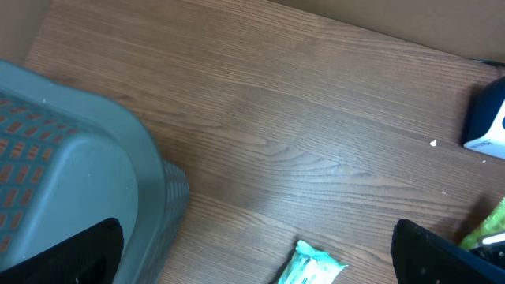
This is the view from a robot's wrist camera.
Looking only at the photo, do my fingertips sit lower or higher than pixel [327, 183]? Lower.
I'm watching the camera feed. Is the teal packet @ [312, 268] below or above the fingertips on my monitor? Below.
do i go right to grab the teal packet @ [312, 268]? Yes.
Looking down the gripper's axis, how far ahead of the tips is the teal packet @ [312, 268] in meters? 0.192
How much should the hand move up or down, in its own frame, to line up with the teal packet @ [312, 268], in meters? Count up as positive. -0.269
